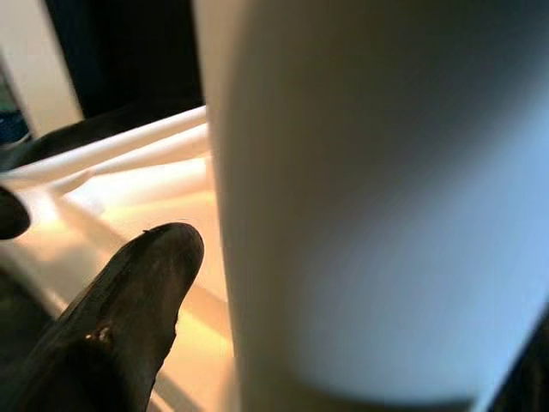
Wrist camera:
Judging by eye, point (x=145, y=387) is 6.5cm from the camera.
Point (x=518, y=137) has a depth from the camera of 6.7cm.
Point (x=157, y=344) appears at a camera distance of 7.0cm.
The camera is separated from point (x=170, y=294) by 7.7cm.
The camera's distance to point (x=169, y=250) comes out to 8.2cm.
The range from the camera to point (x=148, y=352) is 6.7cm.
Measured in 3D, the distance from point (x=169, y=250) to point (x=518, y=137) is 7.7cm.
Looking through the camera, point (x=440, y=191) is about 6.3cm away.
